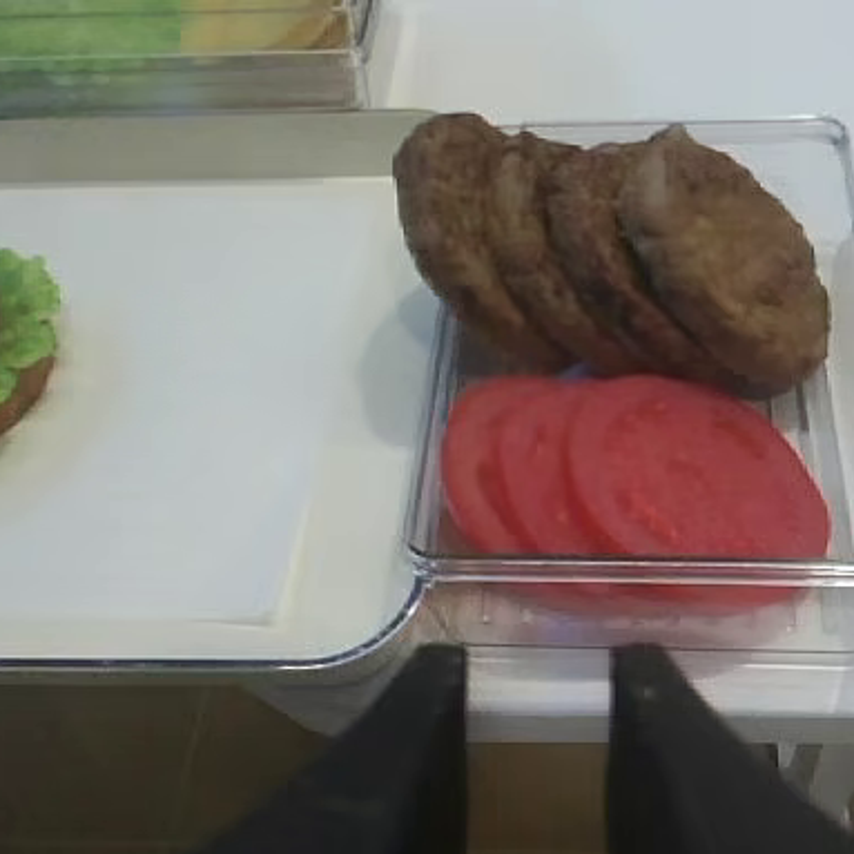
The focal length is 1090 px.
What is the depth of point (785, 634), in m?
0.31
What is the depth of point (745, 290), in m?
0.34
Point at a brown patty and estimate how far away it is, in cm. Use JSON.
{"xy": [728, 257], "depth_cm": 34.7}
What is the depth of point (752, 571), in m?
0.27
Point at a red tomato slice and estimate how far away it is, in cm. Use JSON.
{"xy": [683, 473], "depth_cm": 31.6}
